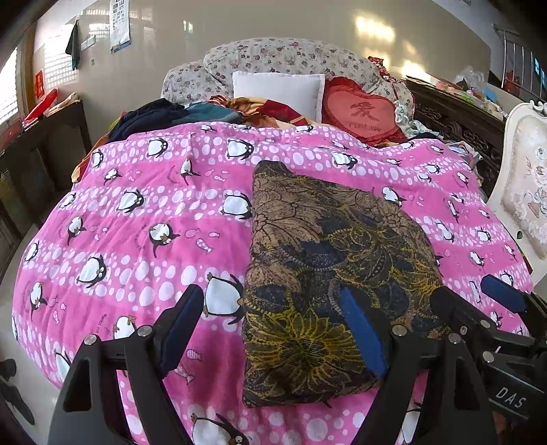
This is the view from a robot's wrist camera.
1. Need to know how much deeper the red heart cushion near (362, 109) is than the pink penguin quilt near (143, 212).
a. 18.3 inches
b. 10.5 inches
a
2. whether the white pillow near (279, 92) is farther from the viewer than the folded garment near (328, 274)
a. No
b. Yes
b
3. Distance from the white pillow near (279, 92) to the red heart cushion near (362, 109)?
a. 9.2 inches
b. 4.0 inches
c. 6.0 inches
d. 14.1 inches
d
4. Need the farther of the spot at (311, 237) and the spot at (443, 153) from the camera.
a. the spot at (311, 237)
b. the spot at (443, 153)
b
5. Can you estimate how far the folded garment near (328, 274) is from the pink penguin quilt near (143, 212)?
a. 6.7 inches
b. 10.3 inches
b
